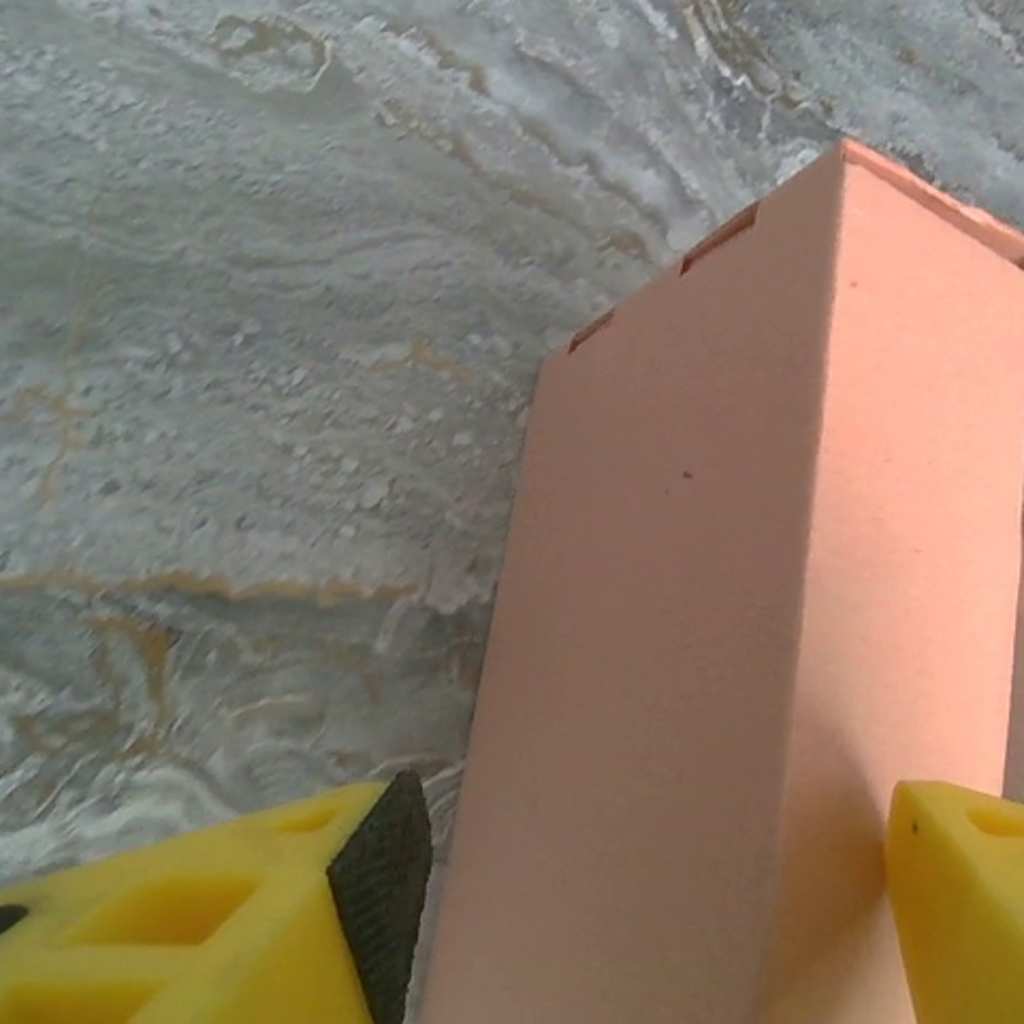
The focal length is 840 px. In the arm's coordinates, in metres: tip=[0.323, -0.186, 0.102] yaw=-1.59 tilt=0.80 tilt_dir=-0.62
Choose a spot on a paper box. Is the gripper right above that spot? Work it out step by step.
Paper box: at (798, 600)
Going straight down, the gripper lands at: (425, 757)
Error right in the picture ≈ 0.012 m
Error up in the picture ≈ 0.024 m
Picture right, in the arm's axes = (cos(yaw), sin(yaw)) = (cos(-1.59), sin(-1.59)) = (-0.019, -1.000)
Picture up, in the arm's axes = (-sin(yaw), cos(yaw)) = (1.000, -0.019)
Move = error right × picture right + error up × picture up = 0.012 × (-0.019, -1.000) + 0.024 × (1.000, -0.019) = (0.024, -0.012) m
New position = tip + move = (0.323, -0.186) + (0.024, -0.012) = (0.347, -0.198) m
Length of the move = √(0.024² + (-0.012)²) = 0.027 m
Lined up (within 0.02 m)? 0.027 ≥ 0.02, so no
